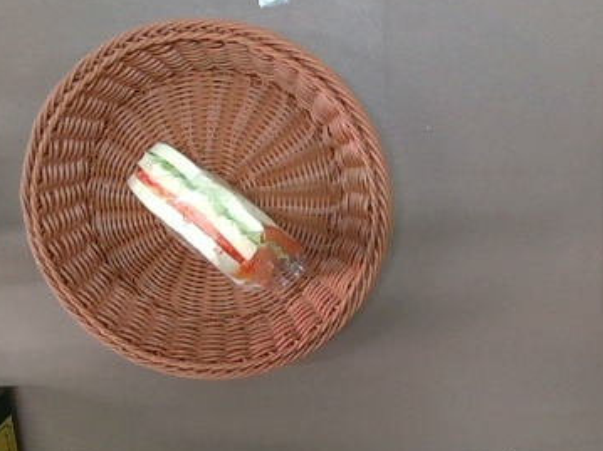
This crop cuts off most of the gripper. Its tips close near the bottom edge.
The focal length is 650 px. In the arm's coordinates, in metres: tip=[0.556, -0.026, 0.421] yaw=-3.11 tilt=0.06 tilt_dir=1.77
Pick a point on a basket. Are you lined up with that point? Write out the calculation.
Basket: at (94, 272)
Where the gripper would land: (311, 186)
Error right in the image ≈ -0.188 m
Error up in the image ≈ -0.071 m
Image right, in the arm's axes = (cos(yaw), sin(yaw)) = (cos(-3.11), sin(-3.11)) = (-1.000, -0.032)
Image up, in the arm's axes = (-sin(yaw), cos(yaw)) = (0.032, -1.000)
Move = error right × image right + error up × image up = -0.188 × (-1.000, -0.032) + (-0.071) × (0.032, -1.000) = (0.186, 0.077) m
New position = tip + move = (0.556, -0.026) + (0.186, 0.077) = (0.742, 0.051) m
Distance to move = √(0.186² + 0.077²) = 0.201 m
Lined up (within 0.02 m)? 0.201 ≥ 0.02, so no
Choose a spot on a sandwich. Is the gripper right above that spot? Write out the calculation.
Sandwich: at (214, 218)
Where the gripper would land: (311, 186)
Error right in the image ≈ -0.069 m
Error up in the image ≈ -0.010 m
Image right, in the arm's axes = (cos(yaw), sin(yaw)) = (cos(-3.11), sin(-3.11)) = (-1.000, -0.032)
Image up, in the arm's axes = (-sin(yaw), cos(yaw)) = (0.032, -1.000)
Move = error right × image right + error up × image up = -0.069 × (-1.000, -0.032) + (-0.010) × (0.032, -1.000) = (0.069, 0.012) m
New position = tip + move = (0.556, -0.026) + (0.069, 0.012) = (0.625, -0.014) m
Distance to move = √(0.069² + 0.012²) = 0.070 m
Lined up (within 0.02 m)? 0.070 ≥ 0.02, so no
